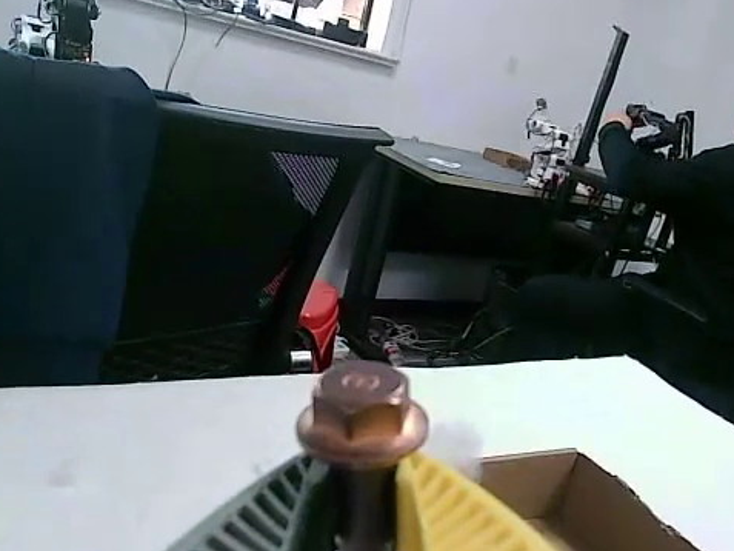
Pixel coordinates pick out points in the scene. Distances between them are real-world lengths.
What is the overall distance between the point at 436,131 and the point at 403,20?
42.1cm

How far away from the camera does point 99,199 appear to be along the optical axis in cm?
58.0

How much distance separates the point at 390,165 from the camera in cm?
246.0

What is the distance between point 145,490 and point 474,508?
38.0 cm

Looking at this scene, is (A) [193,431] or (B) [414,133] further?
(B) [414,133]

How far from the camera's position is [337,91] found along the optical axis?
99.56 inches

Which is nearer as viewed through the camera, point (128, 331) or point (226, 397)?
point (226, 397)

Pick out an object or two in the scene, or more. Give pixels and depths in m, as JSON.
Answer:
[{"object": "copper bolt", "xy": [362, 451], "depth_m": 0.113}, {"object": "open box", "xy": [628, 533], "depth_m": 0.446}]

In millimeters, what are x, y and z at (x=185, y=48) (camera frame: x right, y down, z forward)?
(-576, -721, 2295)

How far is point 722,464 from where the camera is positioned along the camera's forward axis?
2.090 ft

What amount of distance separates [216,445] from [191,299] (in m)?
0.337

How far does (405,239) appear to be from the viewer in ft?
8.405

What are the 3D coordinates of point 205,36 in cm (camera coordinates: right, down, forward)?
(-51.6, -76.5, 230.9)

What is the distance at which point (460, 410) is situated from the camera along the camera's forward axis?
0.636 meters

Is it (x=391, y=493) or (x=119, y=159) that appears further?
(x=119, y=159)

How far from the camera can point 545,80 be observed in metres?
2.858

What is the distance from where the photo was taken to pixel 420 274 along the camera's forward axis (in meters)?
2.670

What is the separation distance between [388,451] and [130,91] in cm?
52.3
